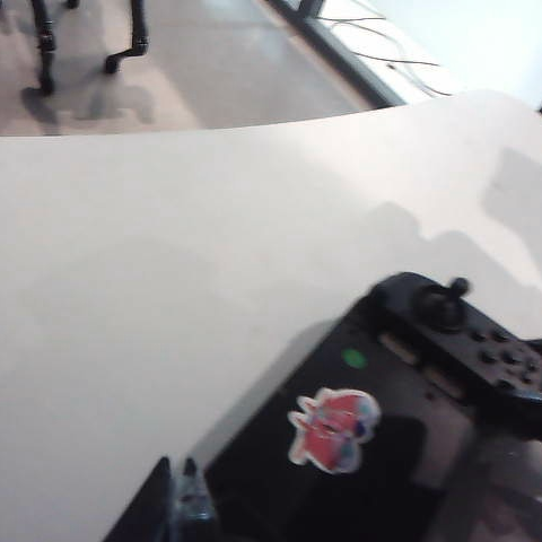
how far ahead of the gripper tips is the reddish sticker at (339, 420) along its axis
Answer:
I'd say 10.7 cm.
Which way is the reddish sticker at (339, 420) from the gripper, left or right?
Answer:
Going by the photo, right.
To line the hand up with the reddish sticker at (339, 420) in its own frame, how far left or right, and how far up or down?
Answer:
Go 6.0 cm right and 9.2 cm down.
